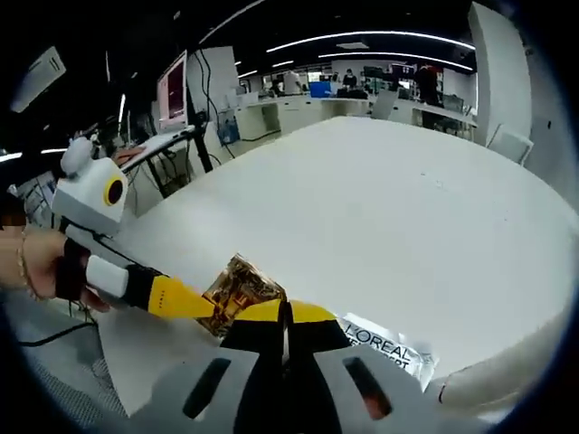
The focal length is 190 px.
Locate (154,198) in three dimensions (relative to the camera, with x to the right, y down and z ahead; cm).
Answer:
(-118.3, -17.0, 139.9)

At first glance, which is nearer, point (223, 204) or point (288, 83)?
point (223, 204)

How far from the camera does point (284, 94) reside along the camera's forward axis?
147.37 inches

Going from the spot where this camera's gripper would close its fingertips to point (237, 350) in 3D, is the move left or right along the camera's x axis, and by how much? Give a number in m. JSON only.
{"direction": "left", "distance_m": 0.030}

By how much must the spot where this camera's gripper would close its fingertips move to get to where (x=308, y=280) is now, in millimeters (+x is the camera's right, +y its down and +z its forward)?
(10, 9, 60)

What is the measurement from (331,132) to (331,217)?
484 mm

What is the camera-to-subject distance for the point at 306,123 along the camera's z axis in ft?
7.932

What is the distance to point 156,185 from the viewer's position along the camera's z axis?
4.662 ft

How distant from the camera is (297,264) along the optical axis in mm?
207

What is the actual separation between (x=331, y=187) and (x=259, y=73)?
582.0 centimetres

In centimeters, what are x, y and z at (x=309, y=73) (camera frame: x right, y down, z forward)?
(63.3, -407.1, 426.4)

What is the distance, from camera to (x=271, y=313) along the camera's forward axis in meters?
0.091

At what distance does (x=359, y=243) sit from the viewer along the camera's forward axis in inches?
8.45

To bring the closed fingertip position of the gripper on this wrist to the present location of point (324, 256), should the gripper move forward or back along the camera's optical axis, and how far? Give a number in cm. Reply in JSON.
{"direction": "forward", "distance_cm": 8.2}

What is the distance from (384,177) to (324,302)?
0.271 m

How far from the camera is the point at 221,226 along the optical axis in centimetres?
28.4

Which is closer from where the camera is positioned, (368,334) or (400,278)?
(368,334)

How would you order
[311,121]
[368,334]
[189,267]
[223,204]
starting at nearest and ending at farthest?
1. [368,334]
2. [189,267]
3. [223,204]
4. [311,121]

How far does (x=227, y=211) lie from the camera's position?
317 millimetres

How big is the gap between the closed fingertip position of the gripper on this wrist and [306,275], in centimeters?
6.6

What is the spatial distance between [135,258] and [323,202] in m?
0.339

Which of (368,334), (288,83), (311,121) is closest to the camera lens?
(368,334)

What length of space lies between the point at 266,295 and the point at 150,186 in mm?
1750

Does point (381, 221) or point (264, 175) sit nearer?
point (381, 221)

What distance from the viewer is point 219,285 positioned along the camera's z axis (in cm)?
12.6

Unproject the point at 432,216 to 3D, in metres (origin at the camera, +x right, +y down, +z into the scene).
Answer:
(0.215, -0.001, 0.223)

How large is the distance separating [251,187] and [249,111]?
3414 mm
